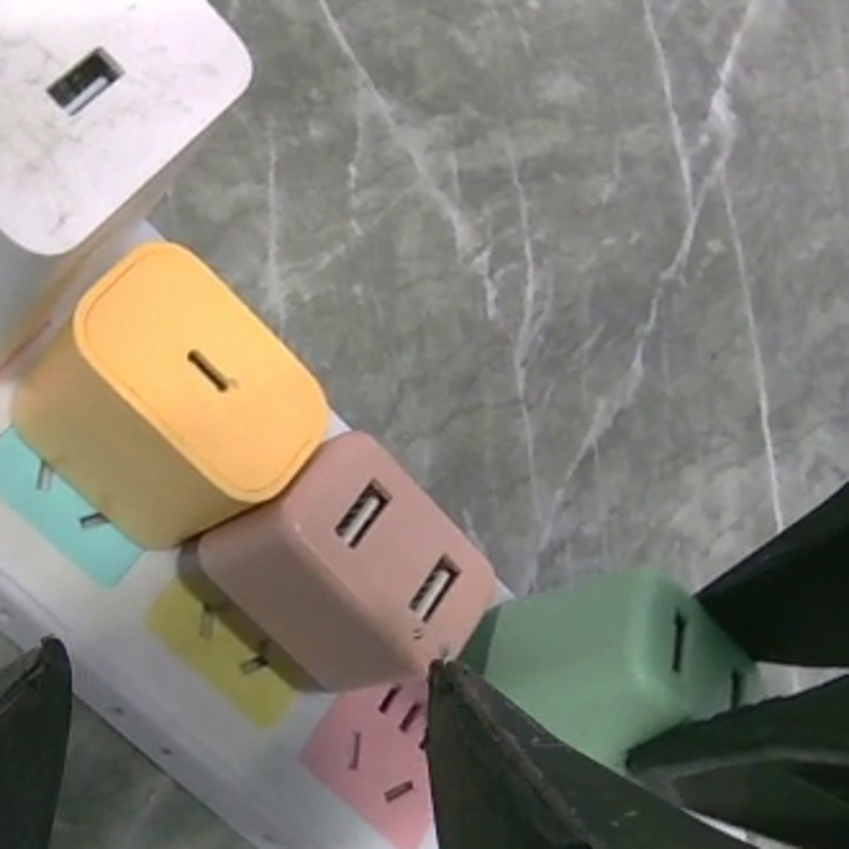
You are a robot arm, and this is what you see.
If this image were shown on a transparent display and viewed from its front, is the white charger seen at (47,142) to the right or left of the pink charger seen at (342,565)?

left

Going from the top of the image toward the bottom, which do you get to later: the yellow charger seen at (175,398) or the free pink socket seen at (373,763)?

the free pink socket

If this photo were rotated 180 degrees, which would then sit nearer the bottom edge, the free pink socket seen at (373,763) or the white charger seen at (47,142)?

the white charger

Is it true that the yellow charger seen at (175,398) is anywhere but the left half of the image?

no

In a Ken Burns effect going from the pink charger seen at (342,565) to the yellow charger seen at (175,398), does the view drift right or left?

left

If this photo were printed on clear film and viewed from the front, would the free pink socket seen at (373,763) be on the right or left of the white charger seen at (47,142)?

right

